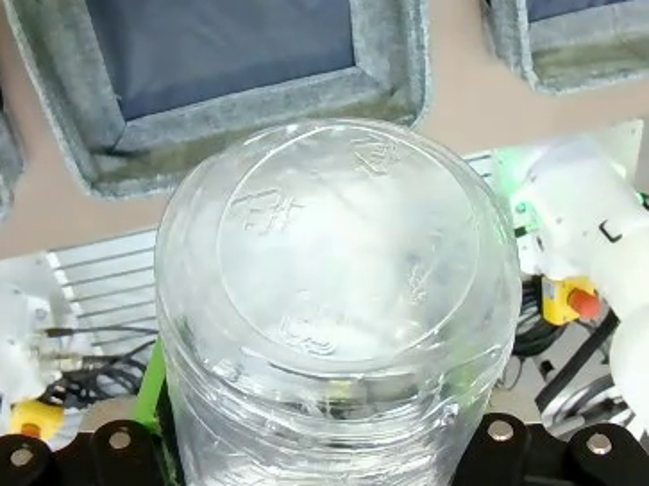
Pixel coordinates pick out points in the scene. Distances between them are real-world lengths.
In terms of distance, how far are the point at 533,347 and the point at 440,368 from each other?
3.360 feet

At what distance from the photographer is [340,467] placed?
0.345 feet

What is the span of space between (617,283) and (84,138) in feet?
1.904

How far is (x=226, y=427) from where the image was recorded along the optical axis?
104 mm

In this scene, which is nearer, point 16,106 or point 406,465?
point 406,465

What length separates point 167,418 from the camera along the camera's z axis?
0.118 m

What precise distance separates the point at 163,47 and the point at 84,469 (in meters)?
0.448

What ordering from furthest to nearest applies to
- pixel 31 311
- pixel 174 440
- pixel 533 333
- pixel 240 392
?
1. pixel 533 333
2. pixel 31 311
3. pixel 174 440
4. pixel 240 392

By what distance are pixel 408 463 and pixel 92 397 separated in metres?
0.908

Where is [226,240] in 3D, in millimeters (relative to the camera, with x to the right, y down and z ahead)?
(-16, 0, 108)

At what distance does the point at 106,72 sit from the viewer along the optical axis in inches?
19.50

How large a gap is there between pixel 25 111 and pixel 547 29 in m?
0.472

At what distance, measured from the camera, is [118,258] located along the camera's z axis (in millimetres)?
798

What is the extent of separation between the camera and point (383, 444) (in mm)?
103

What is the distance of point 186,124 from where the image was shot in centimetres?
54.1

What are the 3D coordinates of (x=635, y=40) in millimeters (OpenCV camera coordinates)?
(303, -187, 556)

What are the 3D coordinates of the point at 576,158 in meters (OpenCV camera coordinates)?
(0.336, -0.107, 0.815)

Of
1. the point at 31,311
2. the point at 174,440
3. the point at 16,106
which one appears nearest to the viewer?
the point at 174,440

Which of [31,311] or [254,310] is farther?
[31,311]

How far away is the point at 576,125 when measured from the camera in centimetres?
64.3

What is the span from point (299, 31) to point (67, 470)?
46.4 cm

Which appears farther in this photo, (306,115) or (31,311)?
(31,311)

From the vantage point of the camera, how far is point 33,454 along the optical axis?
0.098 meters
